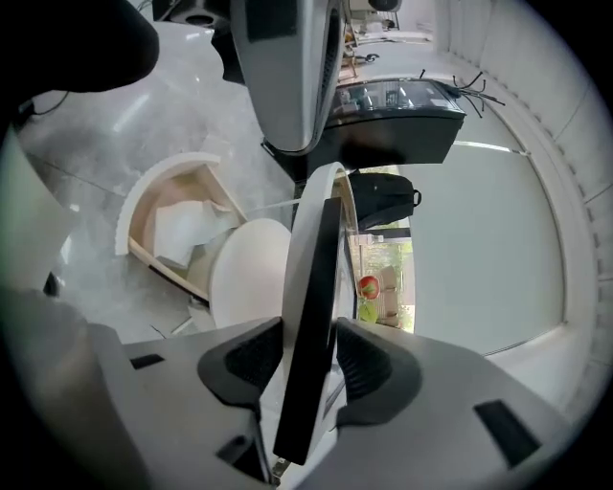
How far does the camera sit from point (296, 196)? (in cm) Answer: 107.0 centimetres.
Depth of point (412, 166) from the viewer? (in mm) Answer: 968 millimetres.
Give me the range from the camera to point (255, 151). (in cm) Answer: 67.6 centimetres.
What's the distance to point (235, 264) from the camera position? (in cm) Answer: 33.0 centimetres.
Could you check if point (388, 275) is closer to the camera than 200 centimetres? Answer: Yep.
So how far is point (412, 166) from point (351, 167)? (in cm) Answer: 58.2 centimetres.
